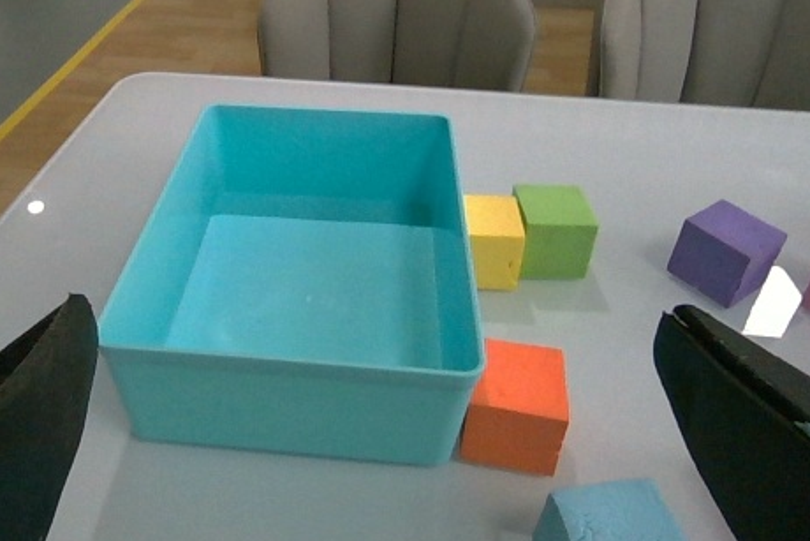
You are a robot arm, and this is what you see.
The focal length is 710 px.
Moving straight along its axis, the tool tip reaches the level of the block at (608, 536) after 0.143 m.
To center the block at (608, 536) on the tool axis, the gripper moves 0.148 m right and 0.274 m down.
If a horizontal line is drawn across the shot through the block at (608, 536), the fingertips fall above it.
